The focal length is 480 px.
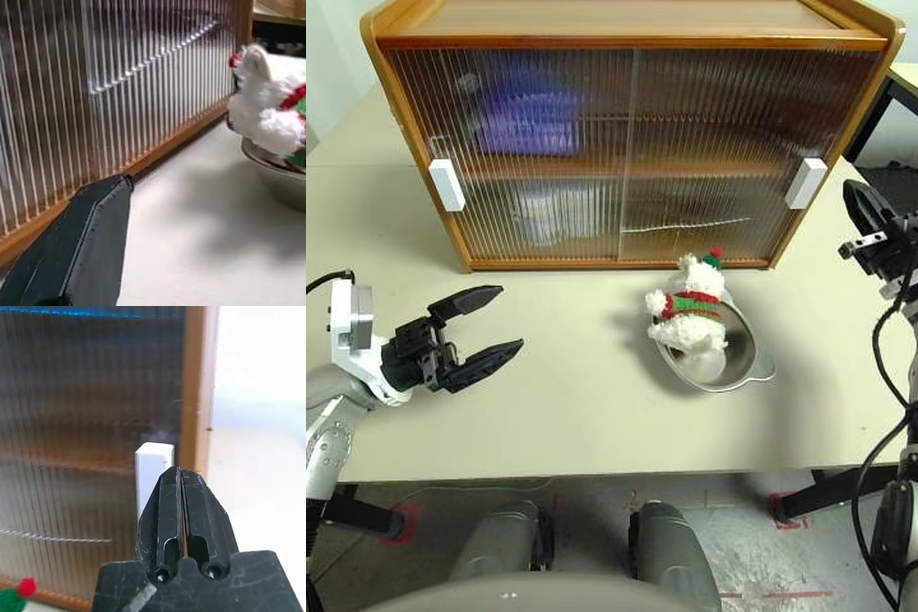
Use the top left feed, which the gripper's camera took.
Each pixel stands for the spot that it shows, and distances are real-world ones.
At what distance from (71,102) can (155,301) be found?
13.0 cm

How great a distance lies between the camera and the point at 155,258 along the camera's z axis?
273 mm

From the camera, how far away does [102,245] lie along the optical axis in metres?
0.087

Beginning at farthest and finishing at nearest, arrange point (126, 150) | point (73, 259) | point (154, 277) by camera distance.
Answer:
point (126, 150), point (154, 277), point (73, 259)

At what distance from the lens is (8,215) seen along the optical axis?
27.7 cm

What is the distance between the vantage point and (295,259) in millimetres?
266

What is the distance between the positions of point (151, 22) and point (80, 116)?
93mm

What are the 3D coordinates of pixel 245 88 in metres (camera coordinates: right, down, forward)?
(0.065, -0.045, 0.334)

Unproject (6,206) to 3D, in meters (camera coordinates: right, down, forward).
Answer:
(-0.078, 0.029, 0.275)

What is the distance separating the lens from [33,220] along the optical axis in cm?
29.1

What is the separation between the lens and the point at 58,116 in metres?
0.295

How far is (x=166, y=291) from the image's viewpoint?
0.249m

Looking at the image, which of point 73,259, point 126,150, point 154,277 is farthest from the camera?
point 126,150

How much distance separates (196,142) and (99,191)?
1.125ft

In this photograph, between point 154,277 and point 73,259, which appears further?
point 154,277

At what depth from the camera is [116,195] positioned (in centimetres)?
9.9

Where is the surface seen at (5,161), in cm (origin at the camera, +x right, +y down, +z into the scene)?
(-7.7, 0.5, 26.9)

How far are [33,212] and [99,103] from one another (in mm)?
80

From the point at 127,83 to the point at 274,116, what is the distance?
106 mm

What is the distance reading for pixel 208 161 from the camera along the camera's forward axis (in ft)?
1.292

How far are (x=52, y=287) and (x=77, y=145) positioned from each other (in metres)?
0.246

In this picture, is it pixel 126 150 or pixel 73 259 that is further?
pixel 126 150
